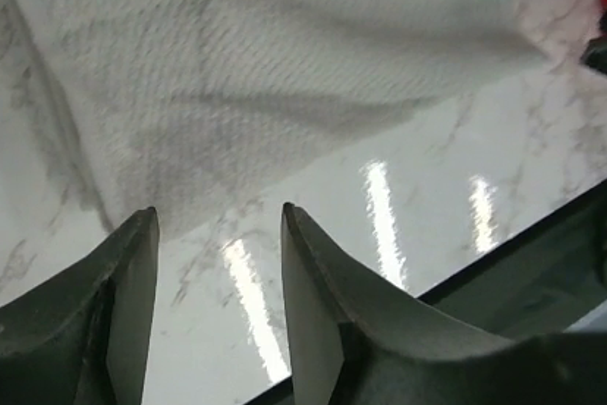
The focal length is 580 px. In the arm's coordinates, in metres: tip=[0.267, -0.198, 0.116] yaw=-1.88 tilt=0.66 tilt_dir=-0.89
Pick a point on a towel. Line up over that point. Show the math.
Towel: pixel (229, 27)
Going straight down, the gripper lands at: (135, 131)
Gap right in the picture ≈ 0.039 m
Gap up in the picture ≈ 0.037 m
Picture right, in the arm's axes = (cos(yaw), sin(yaw)) = (cos(-1.88), sin(-1.88)) = (-0.304, -0.953)
Picture up, in the arm's axes = (-sin(yaw), cos(yaw)) = (0.953, -0.304)
Move = gap right · picture right + gap up · picture up = 0.039 · (-0.304, -0.953) + 0.037 · (0.953, -0.304) = (0.023, -0.048) m
Target = tip + move = (0.267, -0.198) + (0.023, -0.048) = (0.290, -0.246) m
Length of the move = √(0.023² + (-0.048)²) = 0.053 m
Lined up already (within 0.02 m)? 0.053 ≥ 0.02, so no
